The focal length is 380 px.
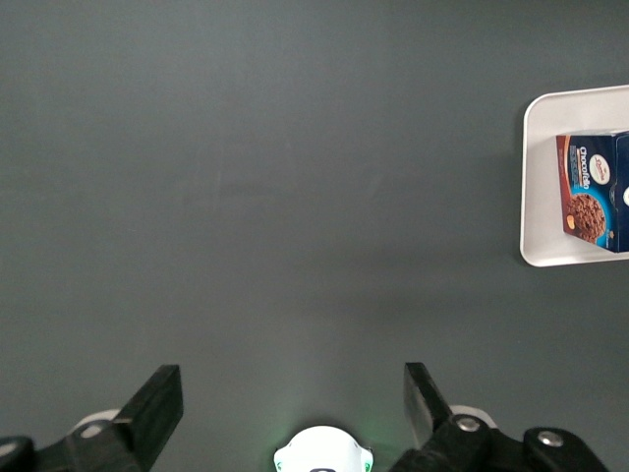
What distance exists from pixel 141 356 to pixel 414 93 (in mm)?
612

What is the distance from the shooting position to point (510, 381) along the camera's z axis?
64.5 cm

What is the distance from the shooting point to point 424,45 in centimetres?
51.4

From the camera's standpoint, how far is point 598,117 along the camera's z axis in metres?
0.52

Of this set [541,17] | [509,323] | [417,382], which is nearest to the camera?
[417,382]

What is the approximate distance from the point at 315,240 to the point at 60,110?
0.42 metres

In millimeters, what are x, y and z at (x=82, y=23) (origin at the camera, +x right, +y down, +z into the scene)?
(-323, -300, 521)

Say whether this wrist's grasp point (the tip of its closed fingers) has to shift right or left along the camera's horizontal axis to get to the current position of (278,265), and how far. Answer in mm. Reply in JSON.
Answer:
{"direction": "left", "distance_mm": 49}

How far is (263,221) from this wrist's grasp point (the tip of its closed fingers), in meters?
0.44

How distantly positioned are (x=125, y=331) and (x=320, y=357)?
336 mm

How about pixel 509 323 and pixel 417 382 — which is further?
pixel 509 323

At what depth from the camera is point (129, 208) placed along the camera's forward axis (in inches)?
23.11

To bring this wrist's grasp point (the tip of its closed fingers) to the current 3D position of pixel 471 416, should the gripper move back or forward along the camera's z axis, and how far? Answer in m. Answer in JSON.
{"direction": "back", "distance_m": 0.057}

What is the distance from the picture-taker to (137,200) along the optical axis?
0.58m

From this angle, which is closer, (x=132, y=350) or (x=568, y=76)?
(x=568, y=76)

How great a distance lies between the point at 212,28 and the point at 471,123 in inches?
15.04

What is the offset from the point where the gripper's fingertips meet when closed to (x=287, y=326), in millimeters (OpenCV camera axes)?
(-38, 91, 476)

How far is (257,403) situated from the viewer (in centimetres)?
68.1

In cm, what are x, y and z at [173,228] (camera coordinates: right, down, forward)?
(-22.5, -2.0, 59.5)

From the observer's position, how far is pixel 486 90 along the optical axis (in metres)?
0.52

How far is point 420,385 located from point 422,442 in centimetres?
1.7

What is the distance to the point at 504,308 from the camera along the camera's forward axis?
24.06 inches

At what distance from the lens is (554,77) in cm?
51.2

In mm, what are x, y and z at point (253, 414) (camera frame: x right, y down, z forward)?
(-116, 313, 687)

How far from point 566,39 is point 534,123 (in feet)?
0.35

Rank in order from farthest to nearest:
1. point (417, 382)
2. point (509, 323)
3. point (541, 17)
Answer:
point (509, 323) → point (541, 17) → point (417, 382)
